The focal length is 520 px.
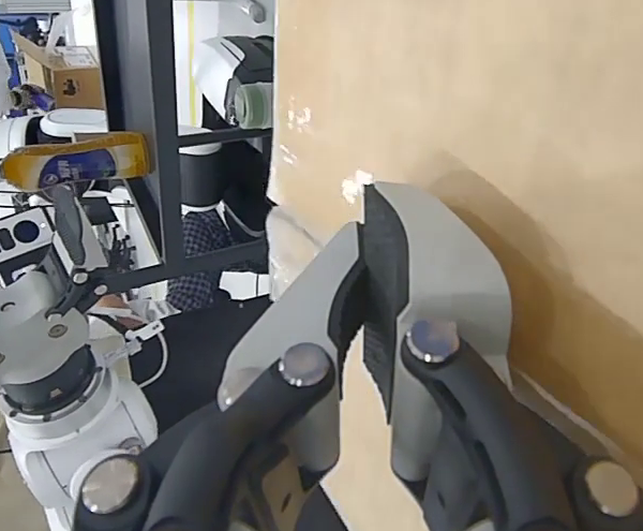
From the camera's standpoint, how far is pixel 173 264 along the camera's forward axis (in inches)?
27.31

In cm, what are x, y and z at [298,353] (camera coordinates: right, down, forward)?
(-0.4, 1.4, 8.4)

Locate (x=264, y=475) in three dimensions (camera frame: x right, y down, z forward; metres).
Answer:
(-0.008, 0.030, 0.079)

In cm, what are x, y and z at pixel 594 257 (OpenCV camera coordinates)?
(5.2, 0.0, 9.6)

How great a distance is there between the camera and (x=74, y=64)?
1.357m

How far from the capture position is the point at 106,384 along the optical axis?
1.421 ft

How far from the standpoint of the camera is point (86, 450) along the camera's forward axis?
44.0 cm

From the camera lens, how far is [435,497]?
8.8 centimetres

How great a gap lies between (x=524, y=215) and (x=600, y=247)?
17 millimetres

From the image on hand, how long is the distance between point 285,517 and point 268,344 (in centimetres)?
2.6

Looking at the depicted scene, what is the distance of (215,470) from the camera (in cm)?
7.1

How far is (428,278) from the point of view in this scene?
3.50 inches

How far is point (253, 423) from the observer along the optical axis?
0.077 meters

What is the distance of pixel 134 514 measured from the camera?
7.1 centimetres
